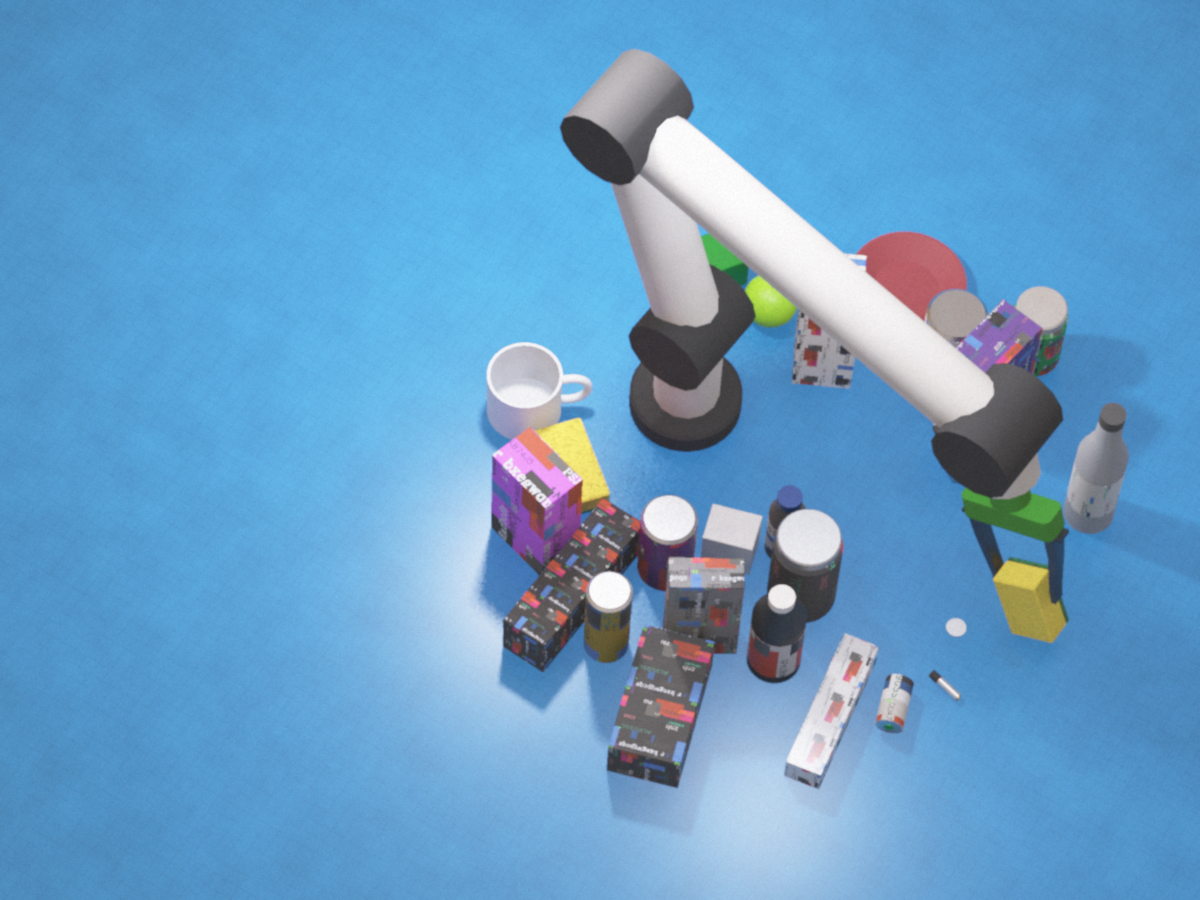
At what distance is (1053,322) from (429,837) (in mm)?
972

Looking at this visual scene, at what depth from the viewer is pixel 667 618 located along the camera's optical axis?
5.129m

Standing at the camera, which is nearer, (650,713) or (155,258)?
(650,713)

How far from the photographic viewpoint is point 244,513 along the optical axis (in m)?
5.281

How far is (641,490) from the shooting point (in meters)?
5.312

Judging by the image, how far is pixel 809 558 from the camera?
16.769ft

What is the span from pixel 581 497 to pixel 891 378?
41.8 centimetres

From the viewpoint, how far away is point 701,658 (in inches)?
202.10

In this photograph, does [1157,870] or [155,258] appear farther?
[155,258]

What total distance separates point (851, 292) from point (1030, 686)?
56.4cm

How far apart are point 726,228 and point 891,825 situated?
72.1 cm

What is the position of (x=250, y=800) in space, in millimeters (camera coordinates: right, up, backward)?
(-399, -400, -5095)

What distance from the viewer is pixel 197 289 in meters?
5.434

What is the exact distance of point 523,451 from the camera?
5.136 metres

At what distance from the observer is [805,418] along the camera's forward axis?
17.612 feet

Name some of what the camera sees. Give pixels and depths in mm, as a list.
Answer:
- battery [894,703]: 5144 mm
- box [705,600]: 5090 mm

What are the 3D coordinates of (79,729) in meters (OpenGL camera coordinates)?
(-0.598, -0.321, -5.133)
